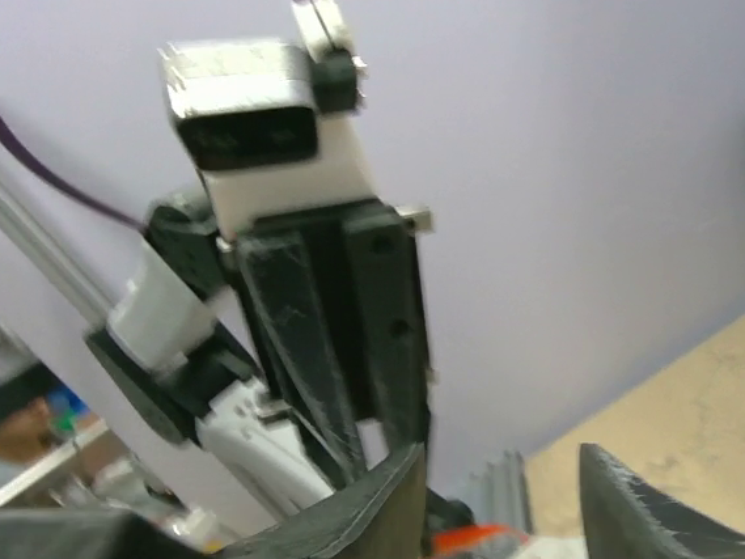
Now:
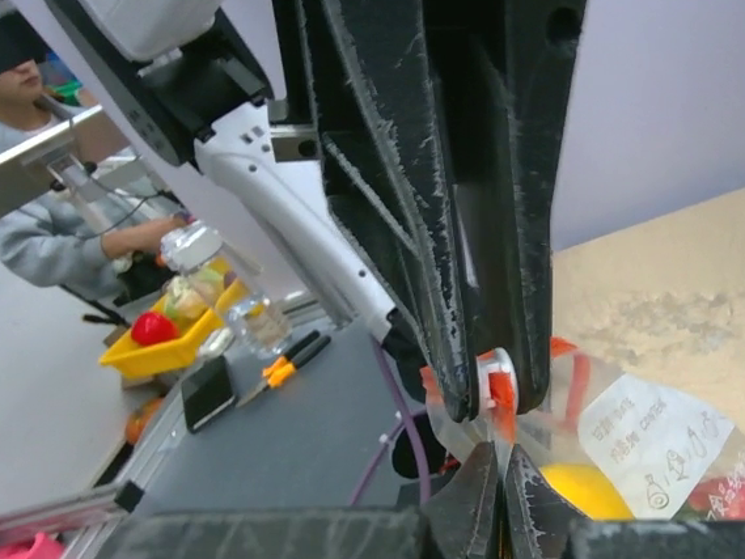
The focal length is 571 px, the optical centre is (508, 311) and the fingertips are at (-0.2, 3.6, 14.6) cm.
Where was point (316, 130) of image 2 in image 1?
[286, 403]
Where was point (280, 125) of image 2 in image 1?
[264, 399]
